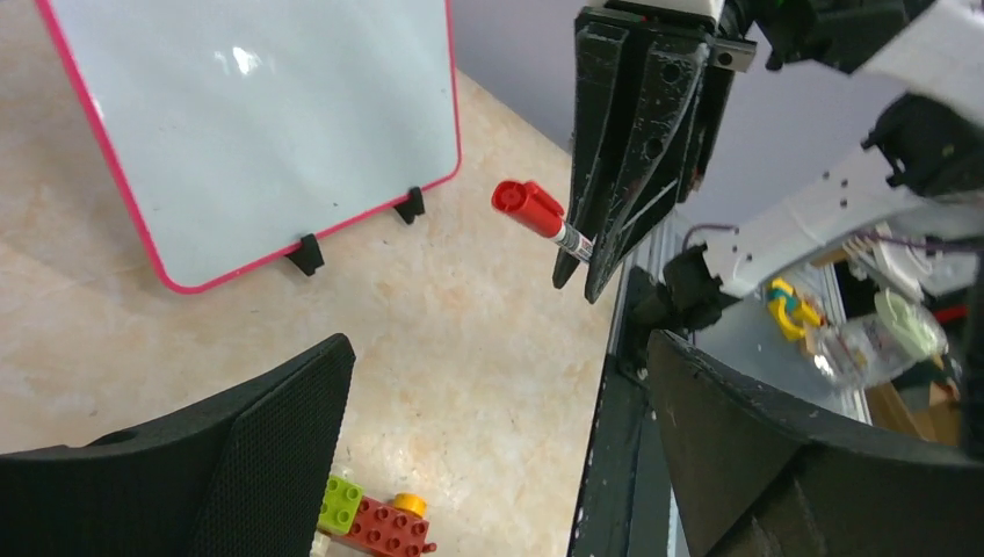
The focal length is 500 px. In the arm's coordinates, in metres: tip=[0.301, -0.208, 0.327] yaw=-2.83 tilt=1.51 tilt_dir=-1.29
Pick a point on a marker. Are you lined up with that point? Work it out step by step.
Marker: pixel (521, 200)
Spot straight below the gripper: (303, 522)
Offset right in the picture: about -0.002 m
Offset up in the picture: about 0.043 m
Picture right, in the arm's axes = (cos(yaw), sin(yaw)) = (cos(-2.83), sin(-2.83)) = (-0.952, -0.307)
Picture up, in the arm's axes = (-sin(yaw), cos(yaw)) = (0.307, -0.952)
Move = offset right * picture right + offset up * picture up = -0.002 * (-0.952, -0.307) + 0.043 * (0.307, -0.952) = (0.015, -0.040) m
Target = tip + move = (0.301, -0.208) + (0.015, -0.040) = (0.316, -0.248) m
Length of the move = sqrt(0.015^2 + (-0.040)^2) = 0.043 m
Lined up (within 0.02 m)? 0.043 >= 0.02, so no
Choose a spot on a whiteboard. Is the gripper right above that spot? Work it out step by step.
Whiteboard: pixel (272, 109)
Spot straight below the gripper: (303, 522)
Offset right in the picture: about -0.110 m
Offset up in the picture: about 0.274 m
Picture right, in the arm's axes = (cos(yaw), sin(yaw)) = (cos(-2.83), sin(-2.83)) = (-0.952, -0.307)
Picture up, in the arm's axes = (-sin(yaw), cos(yaw)) = (0.307, -0.952)
Move = offset right * picture right + offset up * picture up = -0.110 * (-0.952, -0.307) + 0.274 * (0.307, -0.952) = (0.189, -0.227) m
Target = tip + move = (0.301, -0.208) + (0.189, -0.227) = (0.490, -0.435) m
Length of the move = sqrt(0.189^2 + (-0.227)^2) = 0.295 m
Lined up (within 0.02 m)? 0.295 >= 0.02, so no
